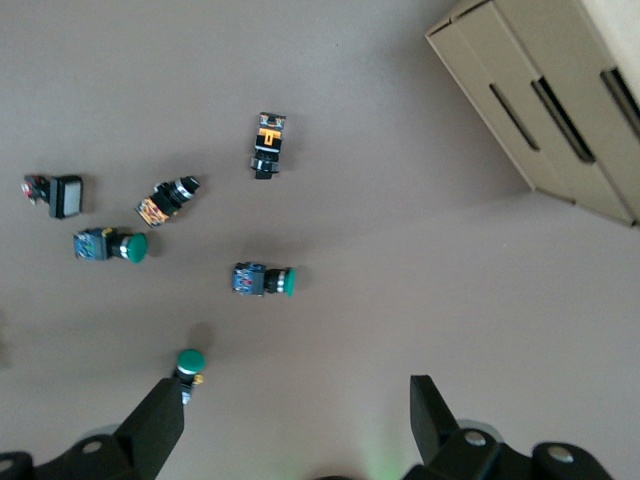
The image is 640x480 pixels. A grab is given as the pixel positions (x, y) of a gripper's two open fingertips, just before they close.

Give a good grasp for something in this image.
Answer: [[112, 220], [116, 262]]

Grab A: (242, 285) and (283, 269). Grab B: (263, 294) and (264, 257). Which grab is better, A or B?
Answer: B

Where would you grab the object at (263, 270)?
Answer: [[230, 269], [296, 284]]

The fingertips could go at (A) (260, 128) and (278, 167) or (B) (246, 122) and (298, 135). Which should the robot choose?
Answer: B

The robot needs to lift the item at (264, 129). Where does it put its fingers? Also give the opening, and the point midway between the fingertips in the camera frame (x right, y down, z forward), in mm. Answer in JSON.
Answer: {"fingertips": [[248, 144], [289, 151]], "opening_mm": 50, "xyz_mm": [-63, -112, 464]}

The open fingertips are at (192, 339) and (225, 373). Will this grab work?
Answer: No

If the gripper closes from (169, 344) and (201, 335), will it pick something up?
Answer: No

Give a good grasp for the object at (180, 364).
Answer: [[180, 346], [210, 381]]

